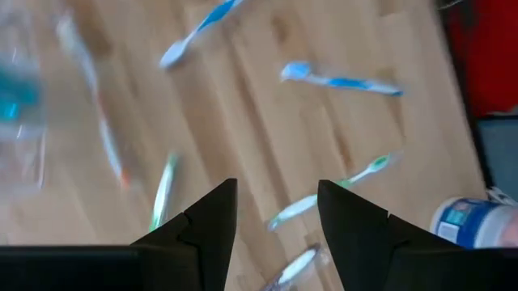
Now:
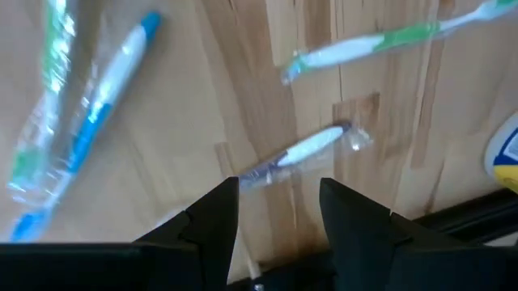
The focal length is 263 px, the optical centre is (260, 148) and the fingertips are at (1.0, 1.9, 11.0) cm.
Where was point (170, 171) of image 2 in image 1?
out of view
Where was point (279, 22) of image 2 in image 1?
[261, 199]
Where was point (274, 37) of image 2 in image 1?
[260, 207]
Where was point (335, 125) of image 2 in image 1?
[309, 249]
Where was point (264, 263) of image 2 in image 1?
out of view
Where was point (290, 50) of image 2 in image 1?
[270, 212]
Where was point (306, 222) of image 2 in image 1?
out of view
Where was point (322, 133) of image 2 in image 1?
[302, 256]
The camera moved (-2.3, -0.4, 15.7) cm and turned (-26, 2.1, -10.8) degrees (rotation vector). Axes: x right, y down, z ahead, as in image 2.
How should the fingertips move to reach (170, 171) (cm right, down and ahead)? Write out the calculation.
Same point in image 1: out of view, so can't triangulate
Estimated depth ≈ 20.9 cm
Right of the camera = (x - centre x) · depth / focal length = (170 - 260) · 20.9 / 263 = -7.2 cm
Down from the camera = (y - centre y) · depth / focal length = (171 - 148) · 20.9 / 263 = 1.8 cm
Offset = (right, down, depth) - fingertips = (-7.2, 1.8, 20.9) - (1.0, 1.9, 11.0) = (-8.2, -0.1, 9.9) cm
Between the fingers? no
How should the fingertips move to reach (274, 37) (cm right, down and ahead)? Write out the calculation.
Same point in image 1: (260, 207)
Lens distortion: small
With the camera's turn undone = (260, 207) rotated by (26, -2.1, 10.8) degrees = (251, 84)
Disparity in y = 84 - 37 = 47 px
Pixels from centre = 84 - 148 = -64 px
Depth = (focal length · move down - pixels from centre · move ahead) / disparity = (263 · (-0.4) - (-64) · 15.7) / 47 = (-105.2 - (-1004.8)) / 47 = 899.6 / 47 = 19.1 cm
Right of the camera = (x - centre x) · depth / focal length = (274 - 260) · 19.1 / 263 = 1.0 cm
Down from the camera = (y - centre y) · depth / focal length = (37 - 148) · 19.1 / 263 = -8.1 cm
Offset = (right, down, depth) - fingertips = (1.0, -8.1, 19.1) - (1.0, 1.9, 11.0) = (0.0, -10.0, 8.1) cm
Between the fingers? no
